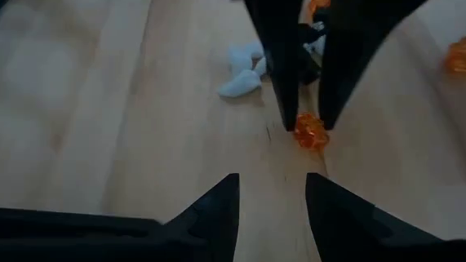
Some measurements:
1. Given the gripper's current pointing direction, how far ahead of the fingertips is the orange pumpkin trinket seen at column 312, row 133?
4.4 cm
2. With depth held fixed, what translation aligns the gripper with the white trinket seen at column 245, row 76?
1.1 cm to the left, 3.0 cm up
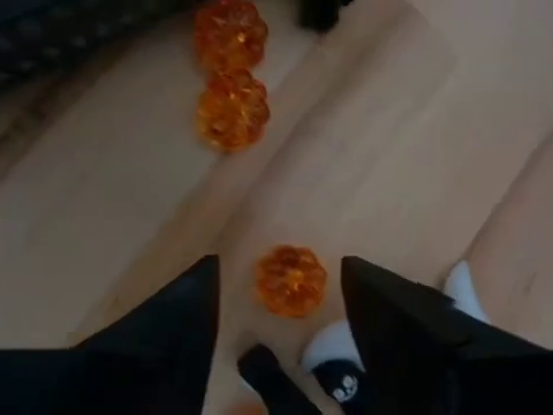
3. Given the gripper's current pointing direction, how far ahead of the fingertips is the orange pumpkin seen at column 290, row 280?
0.6 cm
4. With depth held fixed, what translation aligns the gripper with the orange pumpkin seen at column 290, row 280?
0.1 cm to the right, 0.5 cm down
